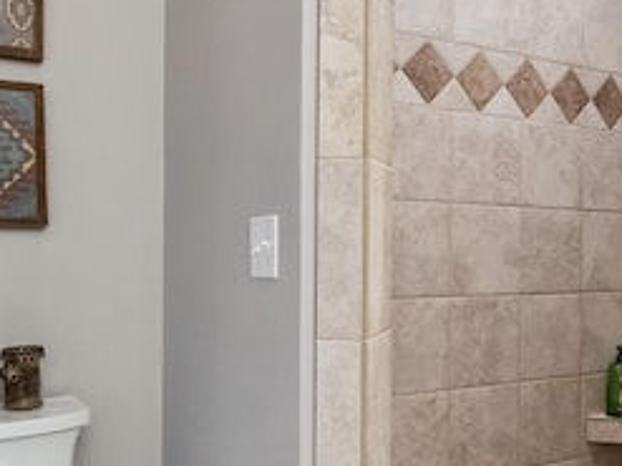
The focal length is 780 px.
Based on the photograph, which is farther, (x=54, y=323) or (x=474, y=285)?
(x=474, y=285)

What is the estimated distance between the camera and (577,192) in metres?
3.02

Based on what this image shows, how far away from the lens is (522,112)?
2.90 m

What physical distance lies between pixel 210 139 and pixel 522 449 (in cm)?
174

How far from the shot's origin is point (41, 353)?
1.97 meters

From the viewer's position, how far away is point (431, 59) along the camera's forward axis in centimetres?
274

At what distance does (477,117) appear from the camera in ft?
9.21

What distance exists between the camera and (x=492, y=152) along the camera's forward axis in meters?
2.83

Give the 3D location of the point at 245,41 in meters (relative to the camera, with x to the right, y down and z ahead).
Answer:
(-0.13, -0.40, 1.69)

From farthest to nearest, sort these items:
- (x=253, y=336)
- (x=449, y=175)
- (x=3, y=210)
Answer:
(x=449, y=175) > (x=3, y=210) > (x=253, y=336)

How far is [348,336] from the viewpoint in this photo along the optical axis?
1365mm

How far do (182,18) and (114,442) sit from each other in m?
1.13

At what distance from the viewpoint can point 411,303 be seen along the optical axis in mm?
2660

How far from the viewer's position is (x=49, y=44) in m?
2.13

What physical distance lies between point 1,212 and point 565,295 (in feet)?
6.62

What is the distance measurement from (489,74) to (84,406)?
181 centimetres

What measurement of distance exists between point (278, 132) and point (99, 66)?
33.7 inches

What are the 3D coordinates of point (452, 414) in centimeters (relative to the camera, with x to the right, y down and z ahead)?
(51, 65, 271)

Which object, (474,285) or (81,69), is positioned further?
(474,285)

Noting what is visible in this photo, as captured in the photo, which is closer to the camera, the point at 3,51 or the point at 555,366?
the point at 3,51

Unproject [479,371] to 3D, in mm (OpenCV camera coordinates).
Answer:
(620, 508, 2776)

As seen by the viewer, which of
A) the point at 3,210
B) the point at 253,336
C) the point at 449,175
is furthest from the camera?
the point at 449,175

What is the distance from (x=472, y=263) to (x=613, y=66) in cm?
107
